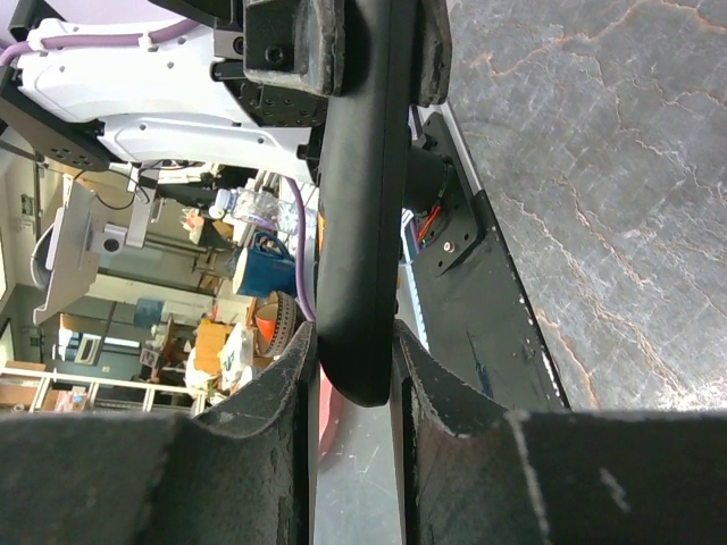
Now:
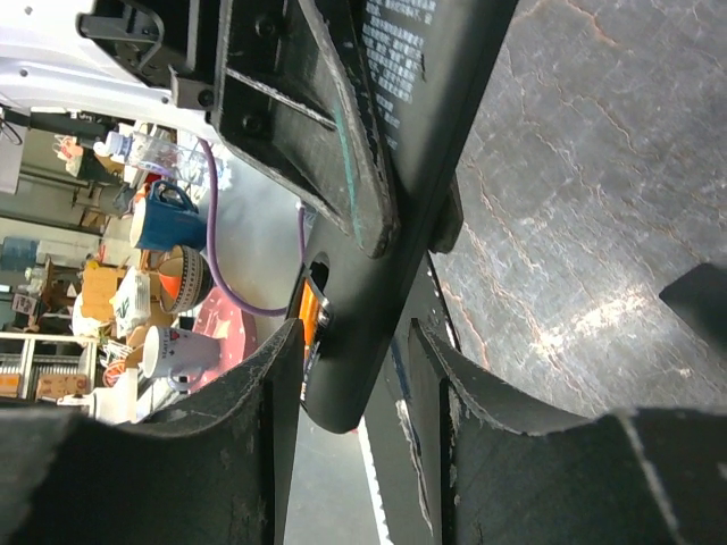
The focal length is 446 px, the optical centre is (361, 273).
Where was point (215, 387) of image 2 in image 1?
on the gripper
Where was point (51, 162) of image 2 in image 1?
[178, 233]
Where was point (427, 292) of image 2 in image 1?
[520, 321]
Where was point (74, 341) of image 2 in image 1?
[186, 392]
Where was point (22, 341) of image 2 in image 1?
[144, 390]
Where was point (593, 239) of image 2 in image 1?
[718, 244]
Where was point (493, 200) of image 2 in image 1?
[590, 216]
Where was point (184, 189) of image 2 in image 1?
[283, 240]
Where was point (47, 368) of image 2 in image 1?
hidden
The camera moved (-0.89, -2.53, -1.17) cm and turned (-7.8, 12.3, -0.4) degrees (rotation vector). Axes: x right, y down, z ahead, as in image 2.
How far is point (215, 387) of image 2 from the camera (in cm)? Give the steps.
Match in image 1: it moves with the camera, so can't triangulate
Depth ≈ 8.9 cm
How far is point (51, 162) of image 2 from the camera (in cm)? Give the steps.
Match in image 1: (178, 233)
Lens distortion: small
Corrected for the turn = (178, 233) rotated by (7.8, -12.3, 0.4) degrees = (47, 159)
Shift in x = 47 − 51 = -4 px, too small to triangulate
Depth ≈ 493.9 cm
